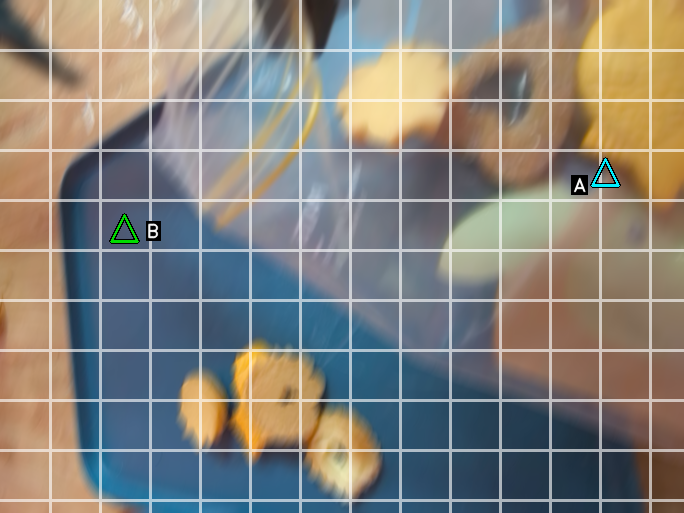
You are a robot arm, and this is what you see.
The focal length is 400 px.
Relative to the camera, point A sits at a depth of 14.1 cm.
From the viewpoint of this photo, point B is 30.4 cm away.
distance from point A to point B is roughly 30.5 cm
